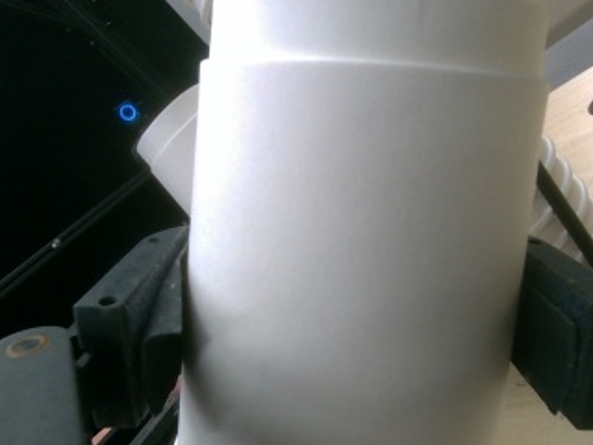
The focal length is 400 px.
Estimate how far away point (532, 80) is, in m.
0.063
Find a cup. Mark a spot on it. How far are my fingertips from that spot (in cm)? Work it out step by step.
Where the fingertips would meet: at (331, 246), depth: about 11.2 cm
Cup: at (362, 251), depth: about 6.1 cm
Ahead = object depth - fingertip depth = 6.1 - 11.2 = -5.1 cm
Right of the fingertips: about 0.1 cm
Down from the fingertips: about -0.2 cm
Straight-line distance = sqrt(ahead^2 + right^2 + down^2) = sqrt((-5.1)^2 + 0.1^2 + (-0.2)^2) = 5.1 cm
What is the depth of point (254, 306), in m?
0.066
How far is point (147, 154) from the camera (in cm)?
23.1
